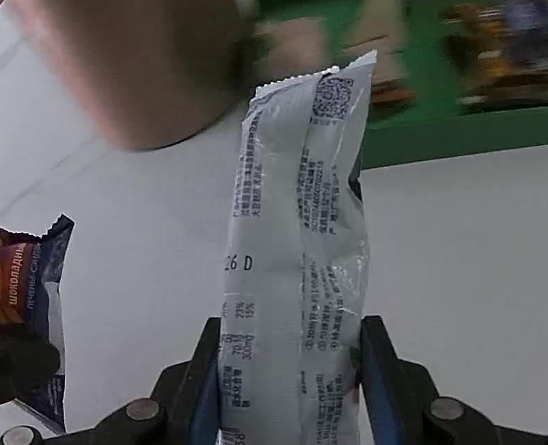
[request] So how much further back is the green tray at (513, 130) than the spot at (343, 220), then, in cm? Just the number.
[reply] 10.6
[request] So how much further back is the spot at (133, 209) than the spot at (237, 338), then, in cm? Just the number.
[reply] 17.9
[request] So how much further back is the spot at (381, 147) than the spot at (433, 417), then, in cm? Just the number.
[reply] 15.0
[request] So how much further back is the spot at (121, 29) than the spot at (528, 381), then, in cm? Just the number.
[reply] 3.9
